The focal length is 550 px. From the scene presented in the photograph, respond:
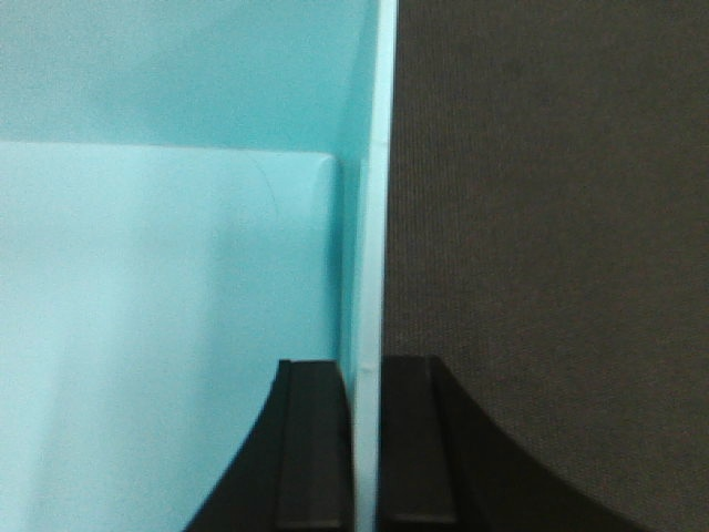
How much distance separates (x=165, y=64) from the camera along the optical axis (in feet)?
0.660

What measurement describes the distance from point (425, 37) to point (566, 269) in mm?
176

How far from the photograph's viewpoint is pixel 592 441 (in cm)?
26.1

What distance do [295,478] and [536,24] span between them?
35.8 cm

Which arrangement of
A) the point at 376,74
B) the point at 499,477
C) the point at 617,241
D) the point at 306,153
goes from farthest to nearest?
1. the point at 617,241
2. the point at 306,153
3. the point at 376,74
4. the point at 499,477

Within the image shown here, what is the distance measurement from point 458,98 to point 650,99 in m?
0.118

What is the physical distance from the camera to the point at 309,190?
0.764 feet

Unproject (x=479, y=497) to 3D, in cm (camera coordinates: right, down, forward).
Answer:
(1.6, 3.2, 7.1)

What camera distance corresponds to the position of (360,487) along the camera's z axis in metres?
0.085

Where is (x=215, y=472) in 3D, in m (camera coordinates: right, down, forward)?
(-0.051, 0.082, 0.202)

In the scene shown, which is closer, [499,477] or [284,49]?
[499,477]

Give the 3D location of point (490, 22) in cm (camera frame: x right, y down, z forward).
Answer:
(8.9, -15.0, 36.3)

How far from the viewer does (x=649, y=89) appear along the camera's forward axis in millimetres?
342

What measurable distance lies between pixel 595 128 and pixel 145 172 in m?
0.256

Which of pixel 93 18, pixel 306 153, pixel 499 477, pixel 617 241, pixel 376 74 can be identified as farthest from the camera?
pixel 617 241

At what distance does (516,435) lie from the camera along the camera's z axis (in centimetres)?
26.1

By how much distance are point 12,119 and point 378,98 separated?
0.170 m

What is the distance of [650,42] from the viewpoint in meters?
0.357

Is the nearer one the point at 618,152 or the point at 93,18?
the point at 93,18

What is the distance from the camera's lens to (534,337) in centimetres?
27.9

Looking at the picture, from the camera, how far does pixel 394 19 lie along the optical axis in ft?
0.430

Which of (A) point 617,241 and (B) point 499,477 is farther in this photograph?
(A) point 617,241

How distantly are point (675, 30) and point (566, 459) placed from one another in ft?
0.939
